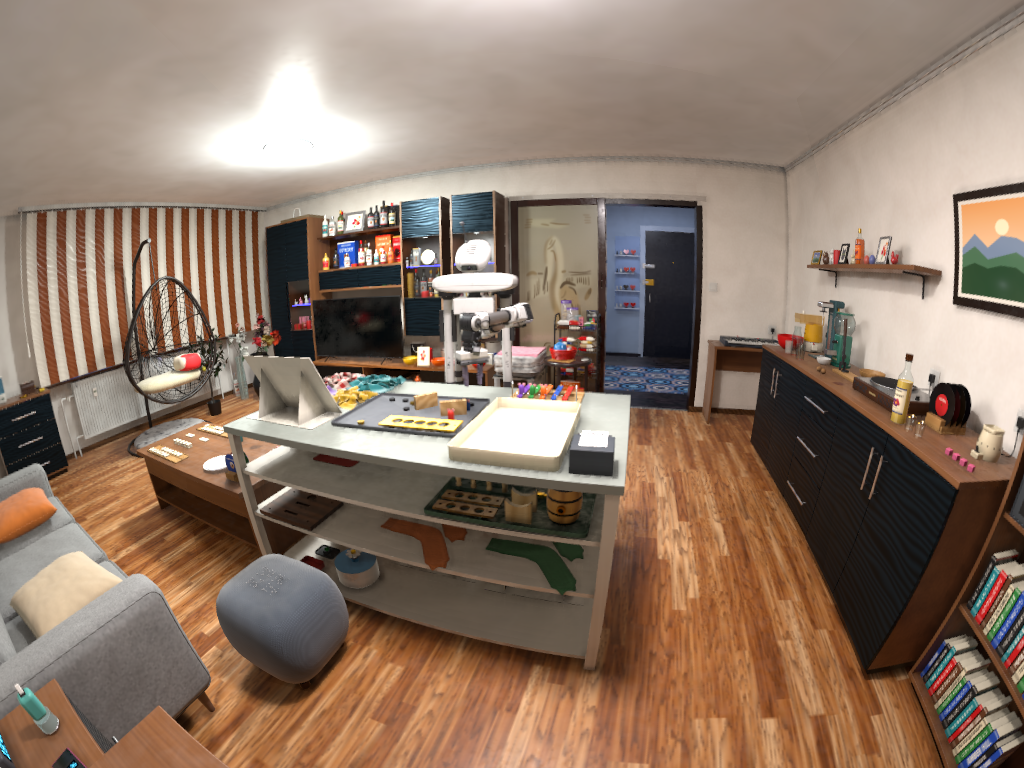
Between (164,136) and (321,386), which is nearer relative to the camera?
(321,386)

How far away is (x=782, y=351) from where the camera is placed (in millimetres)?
2545

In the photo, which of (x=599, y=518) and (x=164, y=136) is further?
(x=164, y=136)

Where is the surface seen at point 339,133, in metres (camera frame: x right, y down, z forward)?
(-1.300, -1.888, 2.603)

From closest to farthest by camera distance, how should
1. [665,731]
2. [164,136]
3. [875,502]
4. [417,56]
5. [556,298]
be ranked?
1. [665,731]
2. [875,502]
3. [417,56]
4. [164,136]
5. [556,298]

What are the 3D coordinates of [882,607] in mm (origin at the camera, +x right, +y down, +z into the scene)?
(1313, 792, 927)

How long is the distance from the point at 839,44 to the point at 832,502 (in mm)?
2123

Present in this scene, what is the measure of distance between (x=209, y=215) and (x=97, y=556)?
4.467 metres

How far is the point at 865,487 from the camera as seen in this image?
124.2cm

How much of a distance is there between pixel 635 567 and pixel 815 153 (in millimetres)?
3335

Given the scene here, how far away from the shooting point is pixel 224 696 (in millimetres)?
970

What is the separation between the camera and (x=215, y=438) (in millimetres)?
2213

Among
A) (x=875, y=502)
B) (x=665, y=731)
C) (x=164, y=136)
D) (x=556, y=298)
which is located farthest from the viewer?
(x=556, y=298)

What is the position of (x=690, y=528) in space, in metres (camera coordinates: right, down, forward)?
(0.986, 0.798, 2.091)

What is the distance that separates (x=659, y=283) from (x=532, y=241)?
314.9cm

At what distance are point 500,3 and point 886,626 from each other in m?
2.749

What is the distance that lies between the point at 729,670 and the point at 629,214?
6.303 meters

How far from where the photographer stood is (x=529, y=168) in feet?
12.518

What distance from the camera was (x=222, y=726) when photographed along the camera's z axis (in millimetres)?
845

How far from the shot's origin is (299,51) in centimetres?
136.3

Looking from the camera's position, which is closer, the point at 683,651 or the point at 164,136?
the point at 683,651

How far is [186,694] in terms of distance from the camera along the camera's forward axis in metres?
0.773

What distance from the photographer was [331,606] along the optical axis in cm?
120.8
